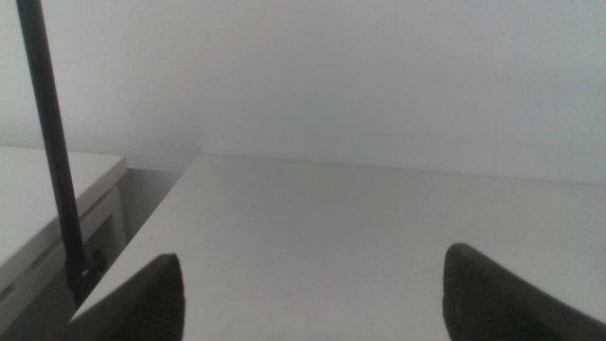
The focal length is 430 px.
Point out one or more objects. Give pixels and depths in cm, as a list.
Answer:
- thin black pole [52,151]: 42.7 cm

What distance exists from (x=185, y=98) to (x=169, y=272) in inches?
22.14

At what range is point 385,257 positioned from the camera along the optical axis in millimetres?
448

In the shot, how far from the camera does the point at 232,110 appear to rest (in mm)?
639

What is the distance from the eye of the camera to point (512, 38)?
56.3 cm

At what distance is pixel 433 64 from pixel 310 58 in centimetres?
16.8

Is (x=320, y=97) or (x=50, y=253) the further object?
(x=320, y=97)

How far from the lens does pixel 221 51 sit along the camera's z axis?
60.1 cm

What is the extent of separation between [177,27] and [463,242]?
1.512 ft

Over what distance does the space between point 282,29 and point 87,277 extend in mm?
390

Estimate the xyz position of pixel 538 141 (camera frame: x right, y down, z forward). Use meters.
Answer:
(0.340, -0.042, 0.622)

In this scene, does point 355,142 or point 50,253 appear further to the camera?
point 355,142

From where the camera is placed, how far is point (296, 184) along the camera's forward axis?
0.598m

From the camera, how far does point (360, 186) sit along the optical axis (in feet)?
1.966

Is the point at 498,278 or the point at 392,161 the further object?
the point at 392,161

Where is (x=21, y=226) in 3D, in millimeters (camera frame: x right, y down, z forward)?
(-307, 61, 470)

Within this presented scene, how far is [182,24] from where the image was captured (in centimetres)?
58.9

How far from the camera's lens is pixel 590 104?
1.943ft
